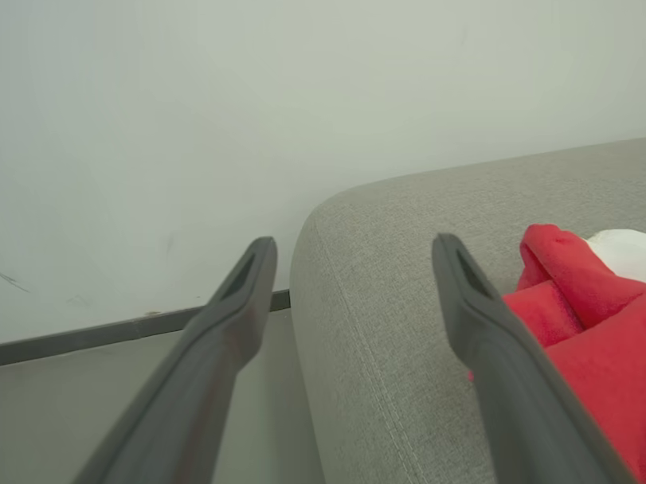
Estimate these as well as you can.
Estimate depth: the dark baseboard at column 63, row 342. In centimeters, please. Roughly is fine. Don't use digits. Eighty centimetres.
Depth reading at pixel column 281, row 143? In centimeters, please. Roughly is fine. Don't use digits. Sixty-nine centimetres.
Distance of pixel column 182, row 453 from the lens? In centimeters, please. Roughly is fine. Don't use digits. Six centimetres.
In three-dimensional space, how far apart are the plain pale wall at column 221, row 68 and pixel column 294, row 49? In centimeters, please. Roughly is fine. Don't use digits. Eleven centimetres.
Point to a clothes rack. Clothes rack not visible.
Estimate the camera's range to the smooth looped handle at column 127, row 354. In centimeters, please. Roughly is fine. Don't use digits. Not in the image.
